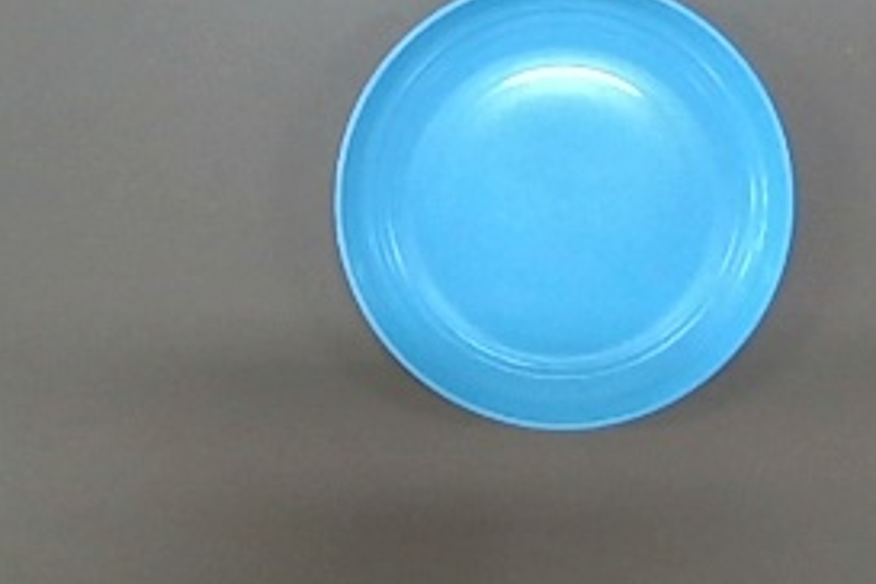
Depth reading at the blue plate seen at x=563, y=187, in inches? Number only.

21.8

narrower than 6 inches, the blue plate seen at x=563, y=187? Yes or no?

No.

